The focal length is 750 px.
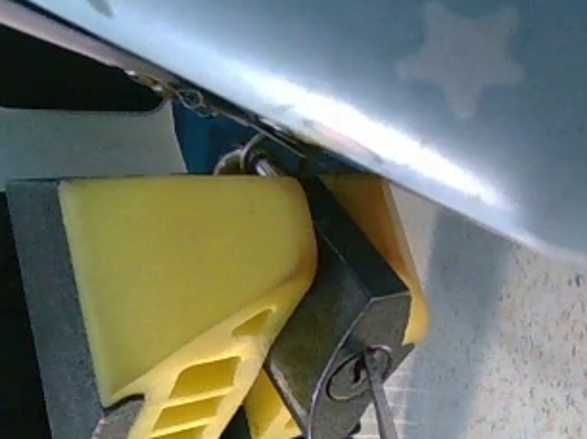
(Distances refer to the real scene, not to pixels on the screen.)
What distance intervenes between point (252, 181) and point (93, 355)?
0.111 feet

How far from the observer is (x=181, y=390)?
0.12 m

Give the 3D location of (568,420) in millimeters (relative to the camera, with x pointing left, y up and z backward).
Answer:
(-82, -60, -213)

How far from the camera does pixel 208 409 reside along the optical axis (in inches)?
5.04

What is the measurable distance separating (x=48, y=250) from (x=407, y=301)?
0.193 ft

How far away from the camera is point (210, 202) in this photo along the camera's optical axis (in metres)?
0.11

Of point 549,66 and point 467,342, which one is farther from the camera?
point 467,342

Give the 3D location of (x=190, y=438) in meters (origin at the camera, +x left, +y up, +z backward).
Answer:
(0.018, -0.039, -0.135)

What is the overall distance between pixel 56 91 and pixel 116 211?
0.247 ft

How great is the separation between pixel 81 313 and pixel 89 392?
0.01 metres

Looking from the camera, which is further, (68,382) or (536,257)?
(536,257)

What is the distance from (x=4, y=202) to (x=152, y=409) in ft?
0.22

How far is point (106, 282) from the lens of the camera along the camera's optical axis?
0.369 ft

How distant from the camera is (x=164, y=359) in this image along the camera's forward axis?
0.355ft

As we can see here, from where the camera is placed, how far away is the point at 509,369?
0.899 feet

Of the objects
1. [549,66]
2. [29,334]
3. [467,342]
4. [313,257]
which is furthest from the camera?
[467,342]

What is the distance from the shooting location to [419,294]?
123mm

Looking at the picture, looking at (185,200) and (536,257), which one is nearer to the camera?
(185,200)

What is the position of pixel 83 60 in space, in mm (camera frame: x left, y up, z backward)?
(45, 35, -179)

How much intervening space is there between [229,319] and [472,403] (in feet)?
0.79

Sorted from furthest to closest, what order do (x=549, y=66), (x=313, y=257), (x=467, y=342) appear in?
(x=467, y=342) > (x=313, y=257) > (x=549, y=66)

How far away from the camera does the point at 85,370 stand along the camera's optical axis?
116mm

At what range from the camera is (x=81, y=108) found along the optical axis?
0.599 feet
